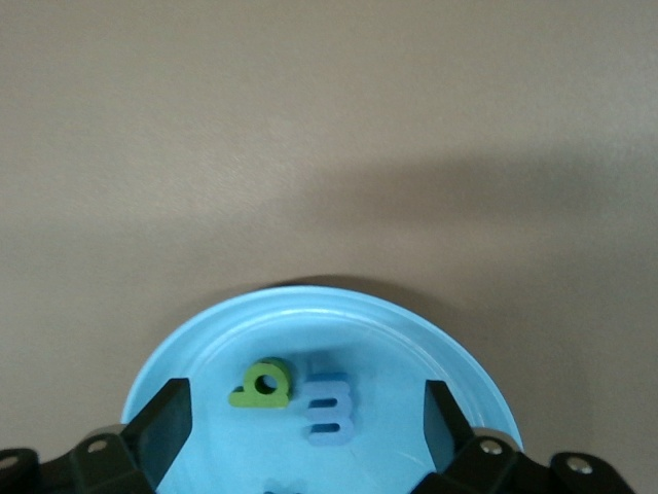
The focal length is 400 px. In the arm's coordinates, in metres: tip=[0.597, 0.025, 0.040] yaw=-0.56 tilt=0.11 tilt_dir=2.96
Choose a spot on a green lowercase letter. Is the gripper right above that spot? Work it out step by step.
Green lowercase letter: at (263, 384)
Going straight down, the gripper lands at: (320, 361)
Offset right in the picture ≈ -0.030 m
Offset up in the picture ≈ -0.013 m
Picture right, in the arm's axes = (cos(yaw), sin(yaw)) = (cos(-0.56), sin(-0.56)) = (0.847, -0.531)
Picture up, in the arm's axes = (-sin(yaw), cos(yaw)) = (0.531, 0.847)
Move = offset right · picture right + offset up · picture up = -0.030 · (0.847, -0.531) + (-0.013) · (0.531, 0.847) = (-0.032, 0.005) m
Target = tip + move = (0.597, 0.025) + (-0.032, 0.005) = (0.565, 0.030) m
Length of the move = √((-0.032)² + 0.005²) = 0.032 m
Lined up (within 0.02 m)? 0.032 ≥ 0.02, so no
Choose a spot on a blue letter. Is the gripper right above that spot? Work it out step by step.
Blue letter: at (331, 408)
Going straight down, the gripper lands at: (320, 361)
Offset right in the picture ≈ 0.006 m
Offset up in the picture ≈ -0.022 m
Picture right, in the arm's axes = (cos(yaw), sin(yaw)) = (cos(-0.56), sin(-0.56)) = (0.847, -0.531)
Picture up, in the arm's axes = (-sin(yaw), cos(yaw)) = (0.531, 0.847)
Move = offset right · picture right + offset up · picture up = 0.006 · (0.847, -0.531) + (-0.022) · (0.531, 0.847) = (-0.007, -0.022) m
Target = tip + move = (0.597, 0.025) + (-0.007, -0.022) = (0.590, 0.003) m
Length of the move = √((-0.007)² + (-0.022)²) = 0.023 m
Lined up (within 0.02 m)? 0.023 ≥ 0.02, so no
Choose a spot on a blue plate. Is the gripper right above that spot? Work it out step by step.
Blue plate: at (186, 345)
Going straight down, the gripper lands at: (320, 361)
Offset right in the picture ≈ -0.065 m
Offset up in the picture ≈ 0.012 m
Picture right, in the arm's axes = (cos(yaw), sin(yaw)) = (cos(-0.56), sin(-0.56)) = (0.847, -0.531)
Picture up, in the arm's axes = (-sin(yaw), cos(yaw)) = (0.531, 0.847)
Move = offset right · picture right + offset up · picture up = -0.065 · (0.847, -0.531) + 0.012 · (0.531, 0.847) = (-0.049, 0.045) m
Target = tip + move = (0.597, 0.025) + (-0.049, 0.045) = (0.548, 0.070) m
Length of the move = √((-0.049)² + 0.045²) = 0.067 m
Lined up (within 0.02 m)? 0.067 ≥ 0.02, so no
